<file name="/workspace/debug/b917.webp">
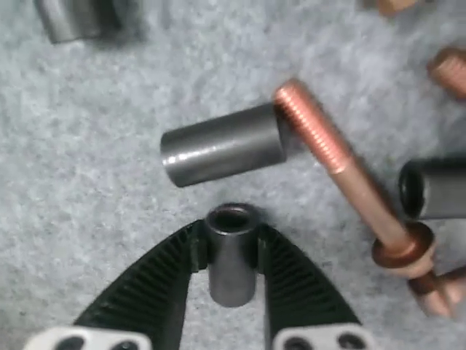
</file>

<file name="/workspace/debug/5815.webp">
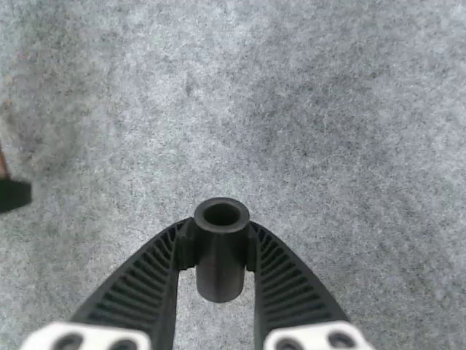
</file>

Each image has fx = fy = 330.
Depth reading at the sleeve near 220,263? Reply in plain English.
The estimated depth of the sleeve near 220,263 from the camera is 12.0cm.

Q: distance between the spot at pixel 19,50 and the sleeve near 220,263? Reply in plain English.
The segment joining the spot at pixel 19,50 and the sleeve near 220,263 has a length of 22.4cm.

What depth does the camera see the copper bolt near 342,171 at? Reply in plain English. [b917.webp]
The distance between the lens and the copper bolt near 342,171 is 9.9cm.

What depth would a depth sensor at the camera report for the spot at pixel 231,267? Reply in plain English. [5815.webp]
The distance from the camera to the spot at pixel 231,267 is 12.2cm.

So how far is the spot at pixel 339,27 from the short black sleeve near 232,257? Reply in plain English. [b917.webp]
The actual distance between the spot at pixel 339,27 and the short black sleeve near 232,257 is close to 7.5cm.

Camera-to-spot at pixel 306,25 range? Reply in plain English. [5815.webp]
The picture puts the spot at pixel 306,25 at a depth of 19.2cm.

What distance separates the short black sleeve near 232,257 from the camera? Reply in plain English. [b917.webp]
As far as I can tell, the short black sleeve near 232,257 is 10.6cm from the camera.

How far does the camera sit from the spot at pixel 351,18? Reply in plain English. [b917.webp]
The spot at pixel 351,18 is at a depth of 8.9cm.

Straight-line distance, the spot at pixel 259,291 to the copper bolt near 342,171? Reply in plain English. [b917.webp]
The spot at pixel 259,291 and the copper bolt near 342,171 sit about 6.6cm from each other.

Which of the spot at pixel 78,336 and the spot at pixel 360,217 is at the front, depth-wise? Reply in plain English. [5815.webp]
Comparing how far the spot at pixel 78,336 and the spot at pixel 360,217 are from the camera, the nearer is the spot at pixel 78,336.

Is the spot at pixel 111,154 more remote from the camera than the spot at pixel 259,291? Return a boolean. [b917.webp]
False

